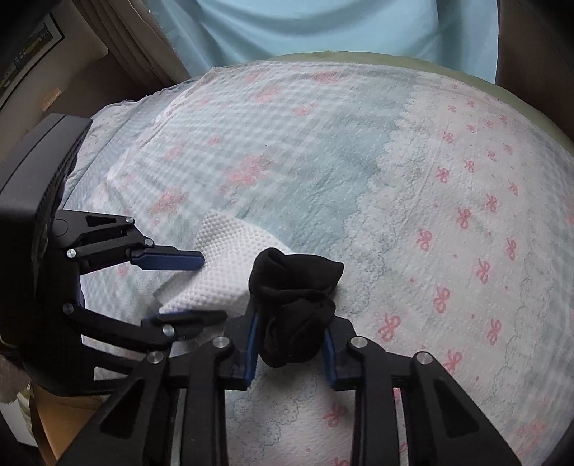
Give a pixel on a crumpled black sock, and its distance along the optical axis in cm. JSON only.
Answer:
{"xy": [294, 308], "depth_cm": 9.3}

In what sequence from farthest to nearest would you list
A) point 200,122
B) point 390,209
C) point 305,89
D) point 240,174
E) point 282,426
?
point 200,122, point 305,89, point 240,174, point 390,209, point 282,426

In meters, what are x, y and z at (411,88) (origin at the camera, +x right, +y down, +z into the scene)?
(0.153, -0.193, 0.187)

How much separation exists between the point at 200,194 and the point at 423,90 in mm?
288

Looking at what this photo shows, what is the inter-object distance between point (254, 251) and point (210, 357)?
8.9 centimetres

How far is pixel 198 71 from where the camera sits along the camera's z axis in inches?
29.35

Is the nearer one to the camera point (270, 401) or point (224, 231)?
point (270, 401)

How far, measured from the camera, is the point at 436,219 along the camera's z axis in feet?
0.40

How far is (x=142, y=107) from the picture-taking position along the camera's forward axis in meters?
0.61

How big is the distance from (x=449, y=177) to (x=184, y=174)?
0.880ft

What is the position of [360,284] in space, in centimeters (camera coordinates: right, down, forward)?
(4.3, 2.3, 12.2)

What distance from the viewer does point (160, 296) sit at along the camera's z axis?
0.16m

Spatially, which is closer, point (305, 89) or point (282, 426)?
point (282, 426)

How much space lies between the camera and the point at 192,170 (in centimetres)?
22.9

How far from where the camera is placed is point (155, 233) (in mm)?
203

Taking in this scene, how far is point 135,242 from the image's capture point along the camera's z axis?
0.12m

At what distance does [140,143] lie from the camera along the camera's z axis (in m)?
0.37

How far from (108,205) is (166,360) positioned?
1.197 ft
